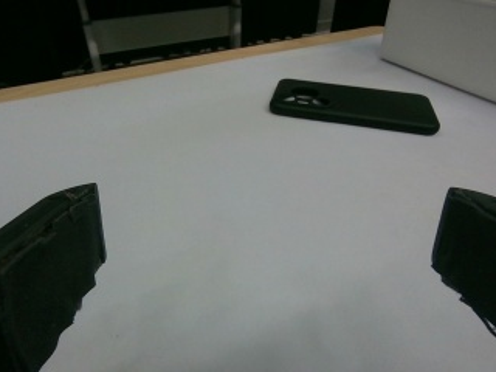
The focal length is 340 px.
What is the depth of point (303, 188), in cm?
25.4
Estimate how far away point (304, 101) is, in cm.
35.2
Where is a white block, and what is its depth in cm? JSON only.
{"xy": [487, 45], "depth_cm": 35.7}
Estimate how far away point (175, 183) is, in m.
0.256
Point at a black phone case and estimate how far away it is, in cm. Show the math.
Pixel: (388, 110)
Opposite edges: (274, 94), (435, 116)
Size in pixels = sqrt((435 - 274)^2 + (116 - 94)^2) = 162 px
True size: about 16.1 cm
Depth = focal length * true size / size in pixels = 340 * 16.1 / 162 = 33.8 cm
